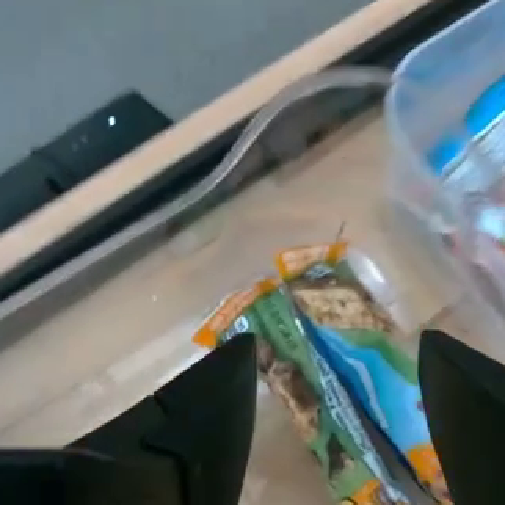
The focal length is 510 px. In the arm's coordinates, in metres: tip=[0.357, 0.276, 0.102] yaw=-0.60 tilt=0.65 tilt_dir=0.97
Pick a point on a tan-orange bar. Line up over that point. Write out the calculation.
Tan-orange bar: pixel (330, 366)
Going straight down, the gripper lands at: (323, 384)
Gap right in the picture: about 0.003 m
Gap up in the picture: about 0.007 m
Picture right, in the arm's axes = (cos(yaw), sin(yaw)) = (cos(-0.60), sin(-0.60)) = (0.825, -0.565)
Picture up, in the arm's axes = (-sin(yaw), cos(yaw)) = (0.565, 0.825)
Move = gap right * picture right + gap up * picture up = 0.003 * (0.825, -0.565) + 0.007 * (0.565, 0.825) = (0.006, 0.004) m
Goal = tip + move = (0.357, 0.276) + (0.006, 0.004) = (0.363, 0.280) m
Distance to move = sqrt(0.006^2 + 0.004^2) = 0.007 m
Already lined up (within 0.02 m)? 0.007 < 0.02, so yes
